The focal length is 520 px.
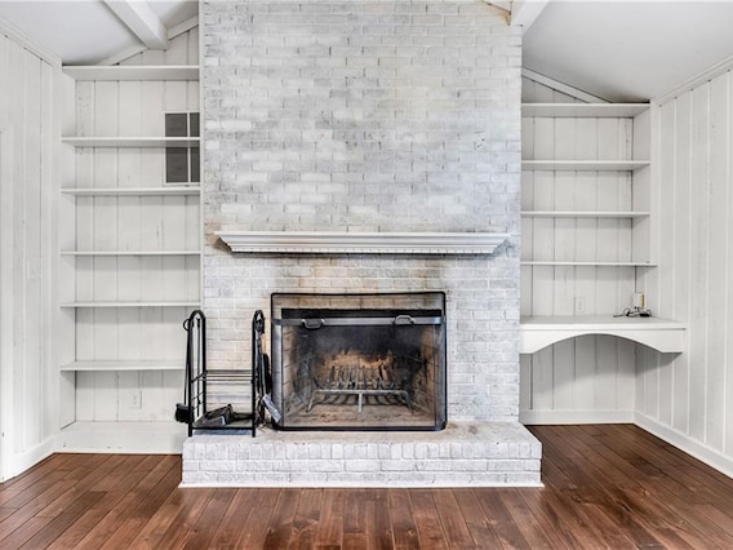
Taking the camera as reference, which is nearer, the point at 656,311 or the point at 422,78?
the point at 422,78

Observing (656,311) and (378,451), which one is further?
(656,311)

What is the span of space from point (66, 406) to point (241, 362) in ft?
4.33

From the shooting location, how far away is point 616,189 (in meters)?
3.93

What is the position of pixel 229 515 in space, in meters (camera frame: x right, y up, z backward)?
(-0.65, -1.13, -2.41)

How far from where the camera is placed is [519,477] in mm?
2815

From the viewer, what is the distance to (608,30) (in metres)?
3.05

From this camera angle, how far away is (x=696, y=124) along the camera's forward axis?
10.8 ft

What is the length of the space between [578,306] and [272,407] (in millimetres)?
2381

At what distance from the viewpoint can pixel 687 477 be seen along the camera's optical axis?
2.92m

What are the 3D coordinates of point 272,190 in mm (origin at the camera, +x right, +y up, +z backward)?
(-563, 507, -3091)

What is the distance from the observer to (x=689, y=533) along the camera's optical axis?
2.29m

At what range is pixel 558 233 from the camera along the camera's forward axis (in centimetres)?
390

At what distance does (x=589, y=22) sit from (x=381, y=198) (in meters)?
1.56

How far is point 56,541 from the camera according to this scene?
7.09 ft

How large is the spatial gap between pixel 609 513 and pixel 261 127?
9.01 feet

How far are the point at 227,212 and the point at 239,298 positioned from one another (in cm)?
52

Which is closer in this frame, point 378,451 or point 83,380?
point 378,451

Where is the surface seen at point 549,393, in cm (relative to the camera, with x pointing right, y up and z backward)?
(136, -88, -389)

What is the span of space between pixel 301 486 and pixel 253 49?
8.24 ft

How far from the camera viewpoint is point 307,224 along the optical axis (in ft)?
10.2
